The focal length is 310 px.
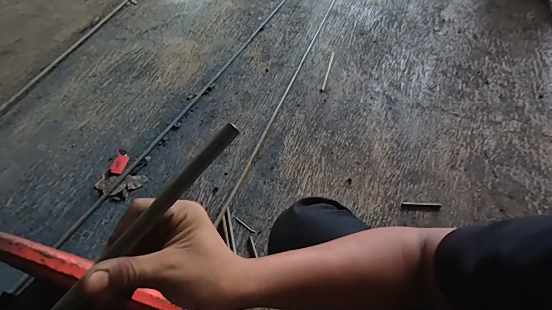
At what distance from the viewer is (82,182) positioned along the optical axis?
3.142ft

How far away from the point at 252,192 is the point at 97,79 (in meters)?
0.78

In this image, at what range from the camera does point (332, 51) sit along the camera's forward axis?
51.18 inches

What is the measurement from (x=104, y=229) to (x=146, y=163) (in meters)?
0.22

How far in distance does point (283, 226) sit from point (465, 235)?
22.3 cm

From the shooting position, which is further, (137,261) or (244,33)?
(244,33)

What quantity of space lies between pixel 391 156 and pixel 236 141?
509mm

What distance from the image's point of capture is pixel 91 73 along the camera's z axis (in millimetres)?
1229

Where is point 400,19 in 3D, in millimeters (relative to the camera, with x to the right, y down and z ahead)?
(590, -641, 1456)

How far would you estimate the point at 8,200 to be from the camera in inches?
36.04

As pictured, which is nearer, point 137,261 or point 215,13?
point 137,261

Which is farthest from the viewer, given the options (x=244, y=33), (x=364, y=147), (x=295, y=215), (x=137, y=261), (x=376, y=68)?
(x=244, y=33)

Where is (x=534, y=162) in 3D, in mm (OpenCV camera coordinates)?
(838, 25, 985)

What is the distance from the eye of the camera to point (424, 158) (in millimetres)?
992

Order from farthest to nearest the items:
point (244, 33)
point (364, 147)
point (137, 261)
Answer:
point (244, 33) > point (364, 147) > point (137, 261)

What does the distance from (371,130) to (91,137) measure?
94.2 centimetres

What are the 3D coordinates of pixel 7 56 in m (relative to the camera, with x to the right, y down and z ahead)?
(-1.071, -0.392, 1.273)

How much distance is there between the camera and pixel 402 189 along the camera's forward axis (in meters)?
0.93

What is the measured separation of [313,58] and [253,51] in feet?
0.83

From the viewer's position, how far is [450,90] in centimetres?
117.5

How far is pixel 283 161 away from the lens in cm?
98.8

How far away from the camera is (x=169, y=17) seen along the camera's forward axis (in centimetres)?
145.3

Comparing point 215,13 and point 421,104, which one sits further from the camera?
point 215,13
